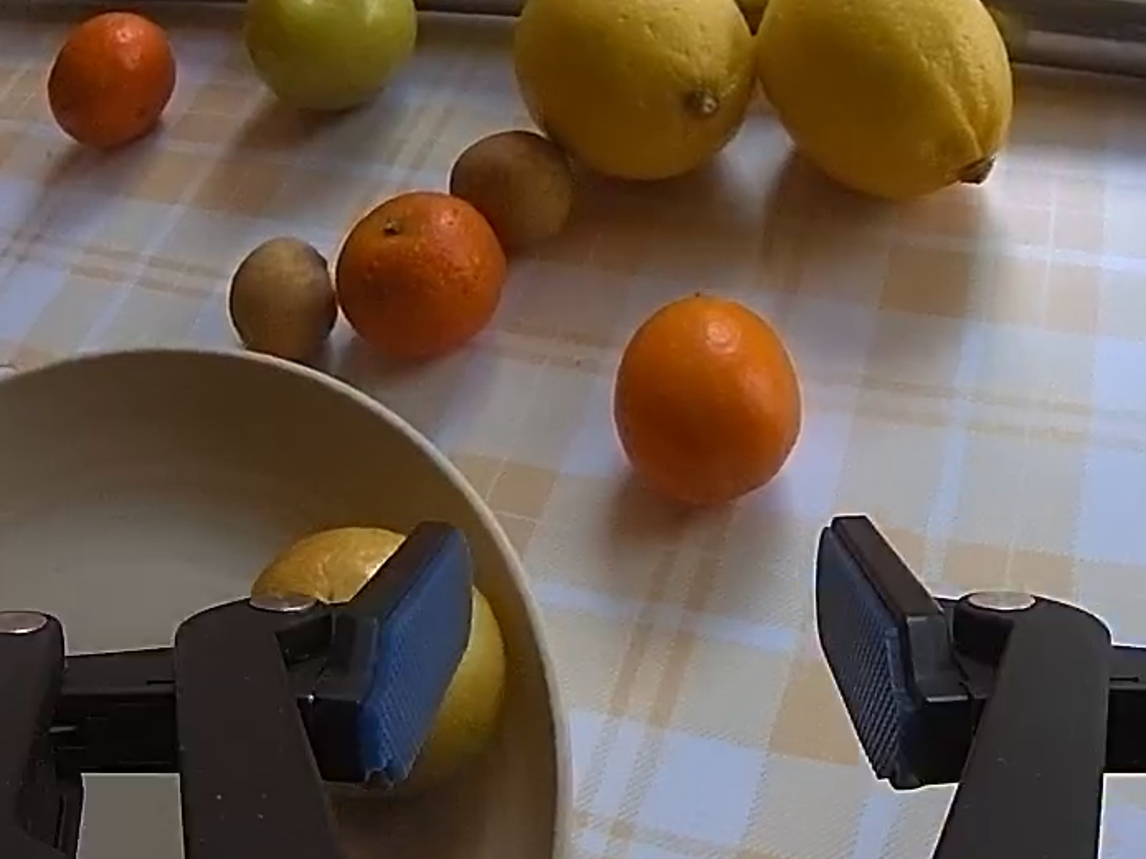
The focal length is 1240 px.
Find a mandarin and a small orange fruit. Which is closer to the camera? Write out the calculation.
Mandarin: at (709, 400), depth ~ 22.9 cm
Small orange fruit: at (109, 78), depth ~ 32.7 cm
Depths: 22.9 < 32.7
Closer to the camera: mandarin
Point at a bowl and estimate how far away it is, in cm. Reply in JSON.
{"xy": [104, 405], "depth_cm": 25.3}
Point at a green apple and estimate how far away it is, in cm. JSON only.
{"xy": [329, 25], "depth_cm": 31.7}
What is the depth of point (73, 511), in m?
0.252
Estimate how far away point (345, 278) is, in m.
0.268
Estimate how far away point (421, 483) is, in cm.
22.7
